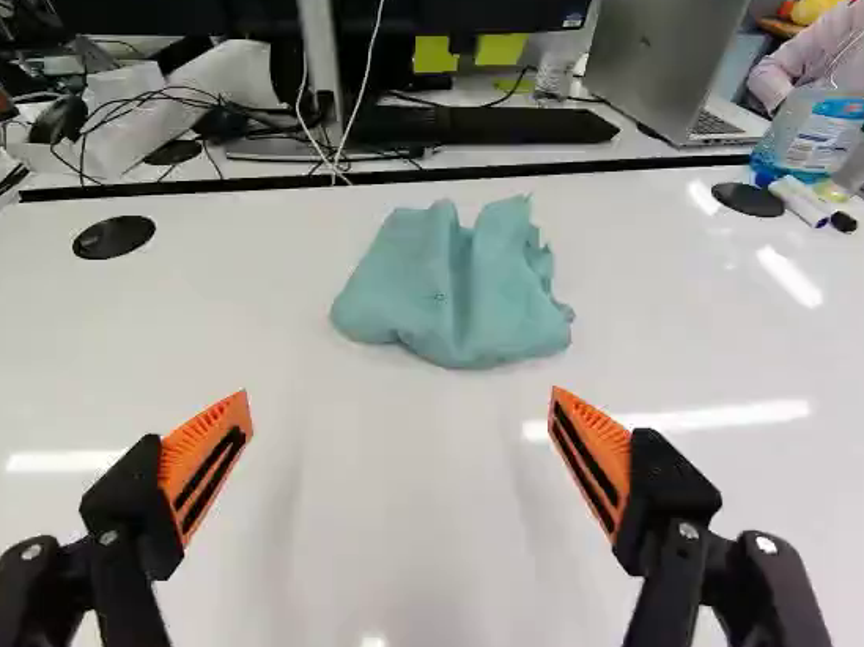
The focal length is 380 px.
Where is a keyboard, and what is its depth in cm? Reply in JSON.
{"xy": [485, 126], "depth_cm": 60.6}
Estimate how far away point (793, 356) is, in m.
0.330
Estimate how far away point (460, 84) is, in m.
0.829
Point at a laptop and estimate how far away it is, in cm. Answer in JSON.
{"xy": [675, 43], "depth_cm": 56.2}
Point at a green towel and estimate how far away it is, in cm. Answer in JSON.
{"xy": [450, 292], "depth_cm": 34.1}
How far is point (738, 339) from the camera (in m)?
0.343
